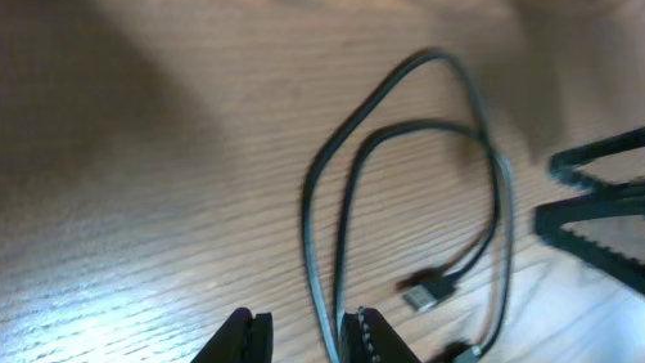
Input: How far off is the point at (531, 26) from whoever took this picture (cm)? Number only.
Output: 29.9
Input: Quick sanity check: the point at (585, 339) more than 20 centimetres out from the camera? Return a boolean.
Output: True
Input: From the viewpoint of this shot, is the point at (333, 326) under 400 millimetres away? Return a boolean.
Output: True
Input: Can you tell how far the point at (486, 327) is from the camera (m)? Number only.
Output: 0.272
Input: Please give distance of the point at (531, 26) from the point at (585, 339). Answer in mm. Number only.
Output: 269
